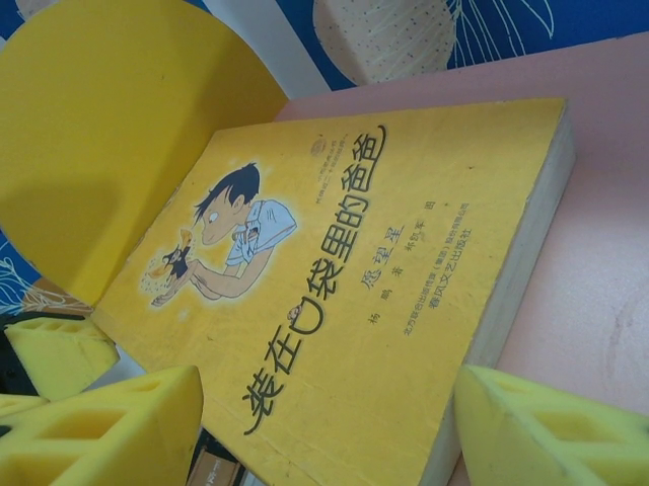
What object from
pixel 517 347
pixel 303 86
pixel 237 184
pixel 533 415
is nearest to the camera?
pixel 533 415

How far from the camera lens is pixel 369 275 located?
0.13 metres

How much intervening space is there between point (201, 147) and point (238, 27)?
0.37m

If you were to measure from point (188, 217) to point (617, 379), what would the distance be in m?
0.20

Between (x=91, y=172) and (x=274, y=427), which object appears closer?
(x=274, y=427)

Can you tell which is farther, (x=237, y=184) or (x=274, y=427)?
(x=237, y=184)

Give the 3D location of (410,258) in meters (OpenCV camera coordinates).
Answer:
(0.027, 0.005, 0.124)

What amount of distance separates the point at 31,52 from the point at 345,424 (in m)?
0.23

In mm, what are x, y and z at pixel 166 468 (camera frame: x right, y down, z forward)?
(-30, 43, 75)

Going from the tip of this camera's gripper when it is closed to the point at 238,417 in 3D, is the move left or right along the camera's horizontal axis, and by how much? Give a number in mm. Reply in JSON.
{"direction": "left", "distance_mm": 28}

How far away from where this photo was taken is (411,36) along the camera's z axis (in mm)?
421

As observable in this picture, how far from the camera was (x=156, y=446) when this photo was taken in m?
0.07

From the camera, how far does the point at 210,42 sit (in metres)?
0.26

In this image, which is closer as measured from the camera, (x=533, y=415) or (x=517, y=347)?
(x=533, y=415)

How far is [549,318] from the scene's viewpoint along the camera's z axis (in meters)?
0.11

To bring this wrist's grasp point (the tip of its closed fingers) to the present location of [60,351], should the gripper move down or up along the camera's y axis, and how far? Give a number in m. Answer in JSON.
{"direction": "down", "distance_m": 0.027}

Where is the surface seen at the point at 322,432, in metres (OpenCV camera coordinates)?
(0.000, 0.051, 0.106)

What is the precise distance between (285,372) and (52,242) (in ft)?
0.53

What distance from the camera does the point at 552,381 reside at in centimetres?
9.8

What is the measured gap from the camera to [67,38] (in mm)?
203

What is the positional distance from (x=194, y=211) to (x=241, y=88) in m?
0.10

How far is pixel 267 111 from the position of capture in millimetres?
292

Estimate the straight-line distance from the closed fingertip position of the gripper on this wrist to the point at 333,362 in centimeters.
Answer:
2.3

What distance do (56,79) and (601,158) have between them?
24.6cm

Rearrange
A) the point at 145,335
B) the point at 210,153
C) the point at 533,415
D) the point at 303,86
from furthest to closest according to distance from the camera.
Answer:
1. the point at 303,86
2. the point at 210,153
3. the point at 145,335
4. the point at 533,415

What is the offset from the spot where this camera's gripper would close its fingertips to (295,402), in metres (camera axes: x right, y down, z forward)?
(-0.009, 0.013, 0.022)

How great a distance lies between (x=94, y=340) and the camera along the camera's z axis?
21.7 centimetres
